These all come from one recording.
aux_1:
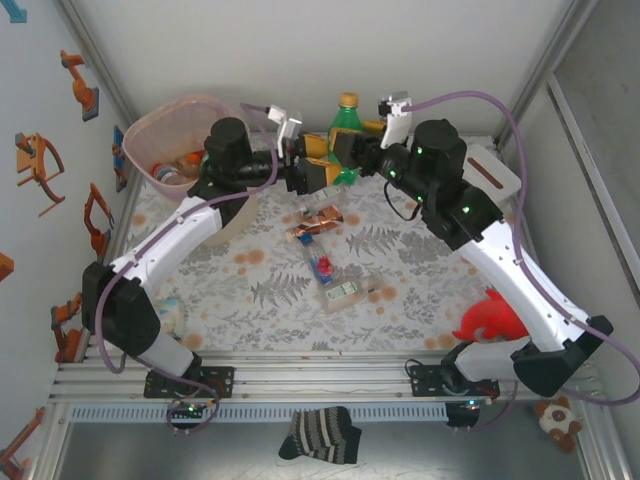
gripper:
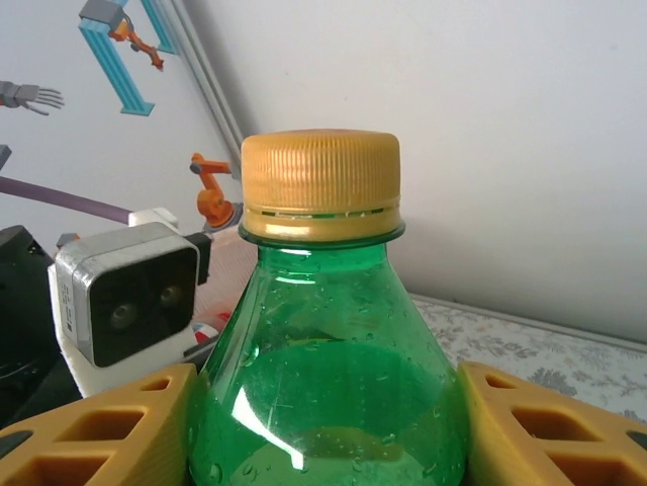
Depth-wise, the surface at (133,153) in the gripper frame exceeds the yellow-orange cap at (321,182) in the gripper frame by 24.3in.
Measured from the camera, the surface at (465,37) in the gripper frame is 19.7in away.
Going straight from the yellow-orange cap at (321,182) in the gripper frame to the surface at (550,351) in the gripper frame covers 25.0in.
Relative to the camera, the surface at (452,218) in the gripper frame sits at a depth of 26.4in.
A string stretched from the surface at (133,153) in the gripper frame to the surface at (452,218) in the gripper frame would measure 22.0in.
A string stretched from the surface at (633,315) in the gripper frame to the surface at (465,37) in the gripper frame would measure 18.0in.
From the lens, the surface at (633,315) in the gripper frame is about 22.5in away.
